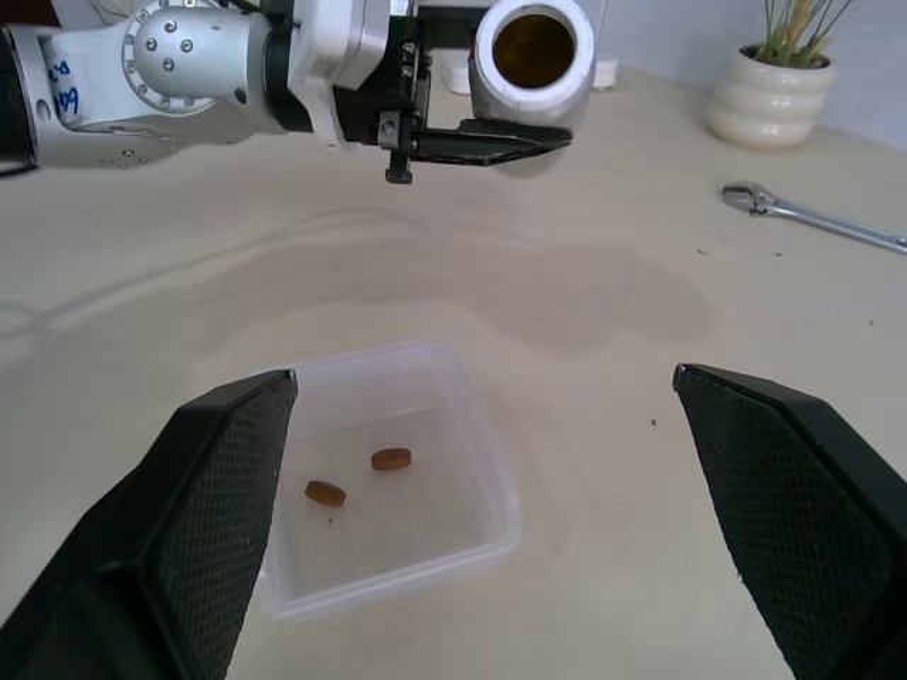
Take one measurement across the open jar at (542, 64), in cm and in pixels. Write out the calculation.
Actual size ≈ 4.7 cm
Endpoints: (469, 64), (594, 64)
Apparent size = 594 - 469 = 125 px
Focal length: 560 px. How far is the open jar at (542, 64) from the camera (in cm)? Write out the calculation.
Depth = focal length * actual size / apparent size = 560 * 4.7 / 125 = 21.1 cm
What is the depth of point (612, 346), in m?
0.32
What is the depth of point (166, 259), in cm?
37.6
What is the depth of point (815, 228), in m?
0.43
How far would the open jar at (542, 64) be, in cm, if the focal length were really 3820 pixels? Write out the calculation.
Depth = focal length * actual size / apparent size = 3820 * 4.7 / 125 = 143.6 cm
